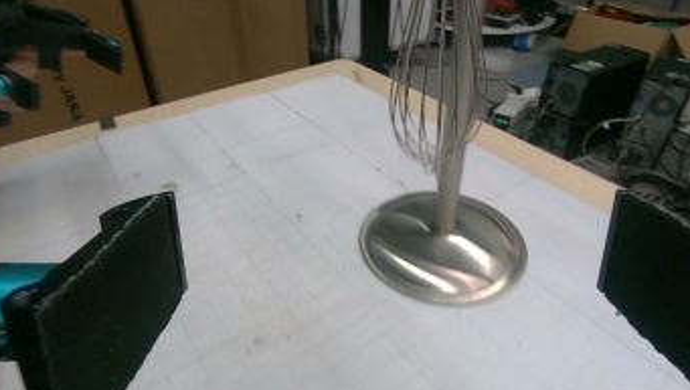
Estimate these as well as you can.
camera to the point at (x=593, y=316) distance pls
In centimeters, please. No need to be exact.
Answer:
33
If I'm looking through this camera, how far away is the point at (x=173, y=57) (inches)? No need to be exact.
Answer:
73
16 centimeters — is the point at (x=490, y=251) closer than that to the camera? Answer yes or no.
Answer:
No
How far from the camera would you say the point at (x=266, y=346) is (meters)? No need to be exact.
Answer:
0.32
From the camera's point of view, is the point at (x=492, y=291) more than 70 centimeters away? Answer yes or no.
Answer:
No
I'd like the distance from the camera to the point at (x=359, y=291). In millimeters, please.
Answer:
355
